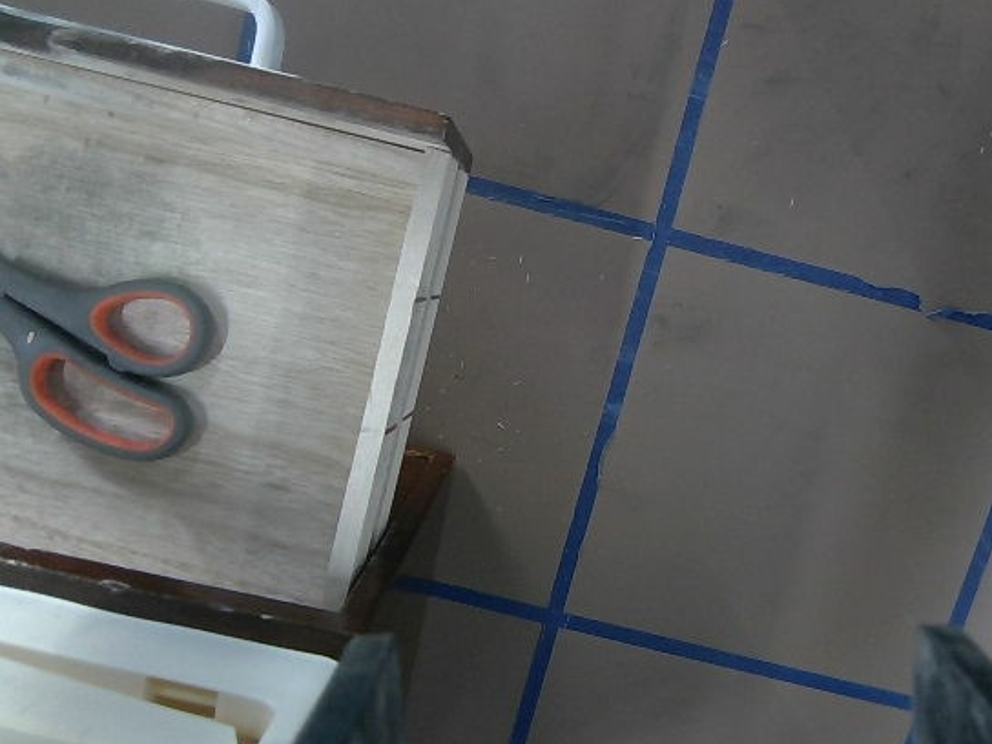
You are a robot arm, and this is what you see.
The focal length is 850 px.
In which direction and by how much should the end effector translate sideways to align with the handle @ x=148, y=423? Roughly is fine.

Left by 0.20 m

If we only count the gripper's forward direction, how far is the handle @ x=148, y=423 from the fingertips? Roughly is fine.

Approximately 0.20 m

